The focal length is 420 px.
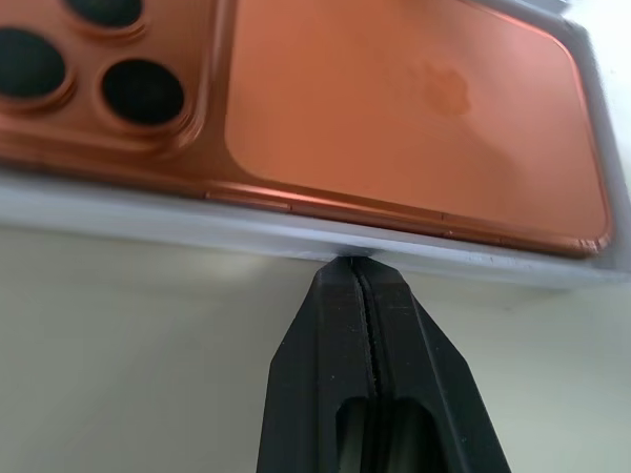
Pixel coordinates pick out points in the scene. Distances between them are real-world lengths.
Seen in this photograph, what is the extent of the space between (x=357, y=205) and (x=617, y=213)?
0.089 meters

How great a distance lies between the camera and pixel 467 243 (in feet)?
0.311

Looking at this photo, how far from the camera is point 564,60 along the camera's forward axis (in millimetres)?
133

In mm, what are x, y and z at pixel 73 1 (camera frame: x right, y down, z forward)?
(-41, -40, 69)

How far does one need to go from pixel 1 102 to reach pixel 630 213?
0.158m

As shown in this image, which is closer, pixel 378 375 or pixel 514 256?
pixel 378 375

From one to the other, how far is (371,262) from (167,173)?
42mm

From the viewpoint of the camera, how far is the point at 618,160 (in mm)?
131

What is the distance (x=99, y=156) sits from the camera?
0.222 ft

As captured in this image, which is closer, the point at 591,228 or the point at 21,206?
the point at 21,206

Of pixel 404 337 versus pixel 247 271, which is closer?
pixel 404 337

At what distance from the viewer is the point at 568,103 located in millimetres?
127

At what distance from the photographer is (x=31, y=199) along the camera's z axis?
7.0cm

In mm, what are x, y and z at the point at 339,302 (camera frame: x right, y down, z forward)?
(4, 11, 71)

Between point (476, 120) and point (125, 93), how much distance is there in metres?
0.083

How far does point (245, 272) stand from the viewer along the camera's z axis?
0.318ft

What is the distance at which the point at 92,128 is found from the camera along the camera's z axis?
68 millimetres

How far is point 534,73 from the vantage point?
4.92 inches

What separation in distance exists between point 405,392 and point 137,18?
76 millimetres

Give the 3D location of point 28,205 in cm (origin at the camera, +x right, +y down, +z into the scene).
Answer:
(-5.1, -0.6, 7.2)
